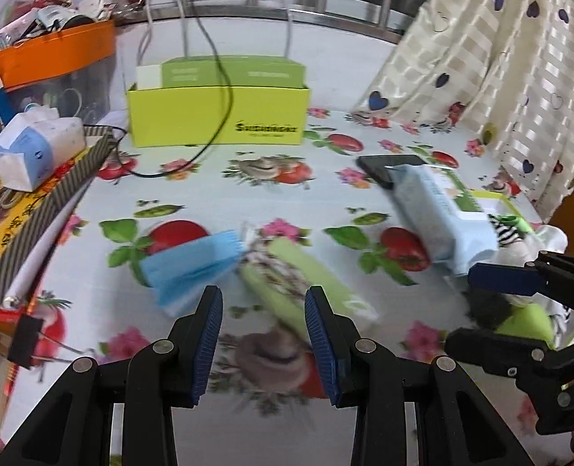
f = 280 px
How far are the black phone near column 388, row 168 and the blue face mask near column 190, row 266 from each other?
Approximately 30.0 centimetres.

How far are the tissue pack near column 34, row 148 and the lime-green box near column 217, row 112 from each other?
Approximately 27.2 centimetres.

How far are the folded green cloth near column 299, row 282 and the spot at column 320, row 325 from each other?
Approximately 10.2 centimetres.

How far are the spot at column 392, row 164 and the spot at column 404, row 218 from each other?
Approximately 12.1 centimetres.

